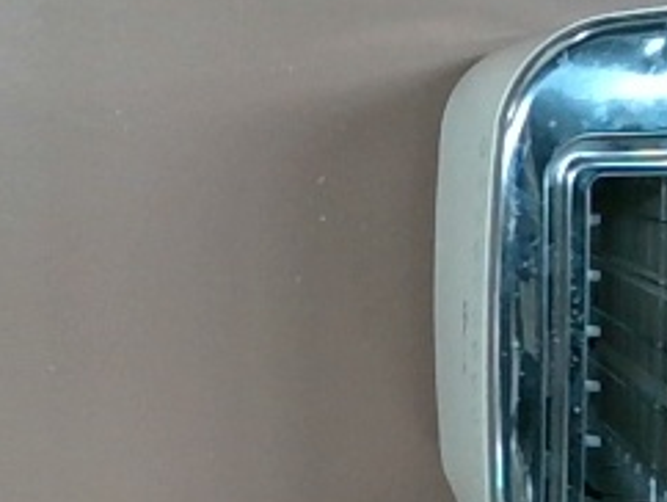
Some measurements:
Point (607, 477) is 16 centimetres above the tabletop.
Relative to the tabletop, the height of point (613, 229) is 14 centimetres.
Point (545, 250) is 18 centimetres above the tabletop.
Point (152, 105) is 0 centimetres above the tabletop.
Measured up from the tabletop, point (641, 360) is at 15 centimetres.
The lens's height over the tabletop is 56 centimetres.
